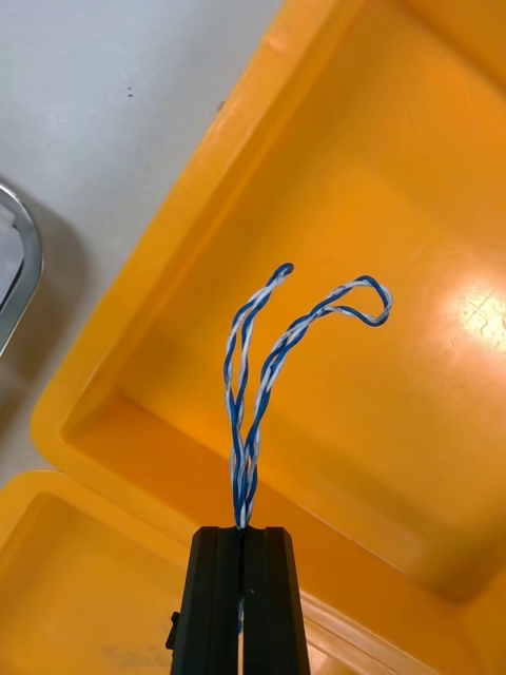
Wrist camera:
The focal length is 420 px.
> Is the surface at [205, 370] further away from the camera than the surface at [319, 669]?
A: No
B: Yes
A
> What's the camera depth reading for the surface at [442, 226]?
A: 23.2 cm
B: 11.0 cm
A
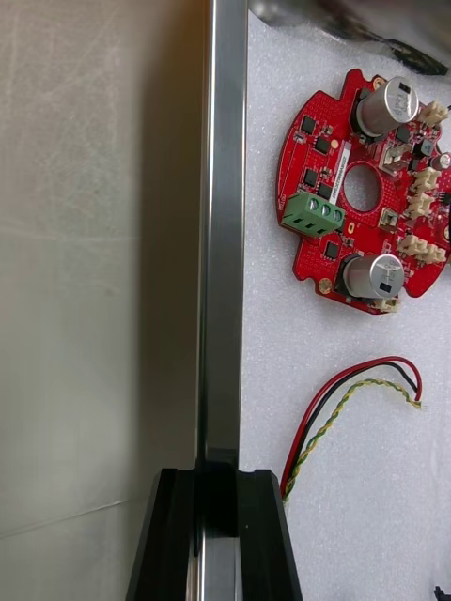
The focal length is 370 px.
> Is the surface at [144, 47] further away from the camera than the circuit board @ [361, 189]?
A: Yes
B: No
B
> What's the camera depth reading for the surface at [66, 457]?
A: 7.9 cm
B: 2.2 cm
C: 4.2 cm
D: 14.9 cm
D
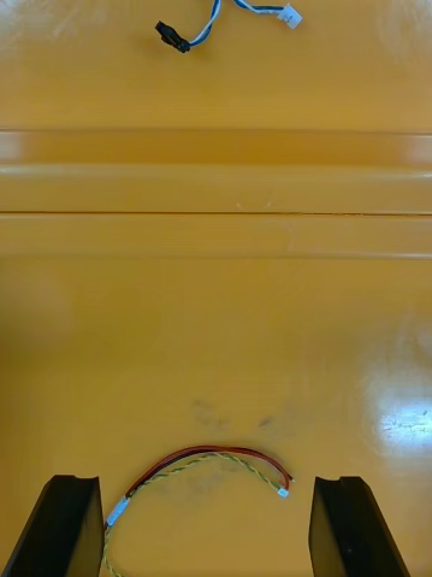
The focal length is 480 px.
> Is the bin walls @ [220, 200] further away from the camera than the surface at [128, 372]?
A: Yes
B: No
B
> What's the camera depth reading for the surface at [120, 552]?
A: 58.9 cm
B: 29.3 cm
B
